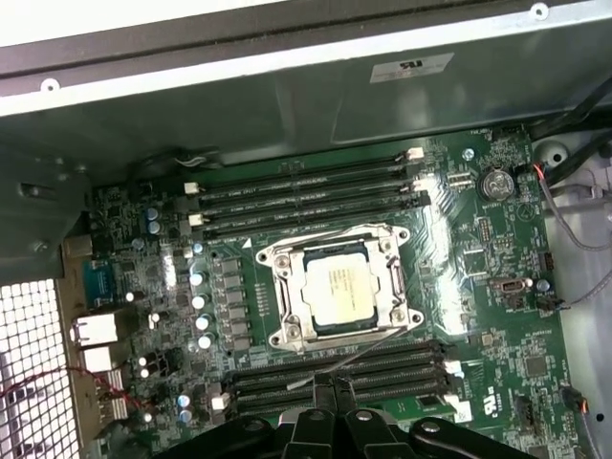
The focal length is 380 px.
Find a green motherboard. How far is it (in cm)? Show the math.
Position in the image: (220, 253)
Edges: (131, 346), (553, 289)
Apparent size = √((553 - 131)² + (346 - 289)²) = 426 px
True size ≈ 28.4 cm
Distance = focal length · true size / apparent size = 380 · 28.4 / 426 = 25.3 cm
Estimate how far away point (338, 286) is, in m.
0.244
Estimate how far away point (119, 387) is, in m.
0.237
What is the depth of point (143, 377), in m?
0.239
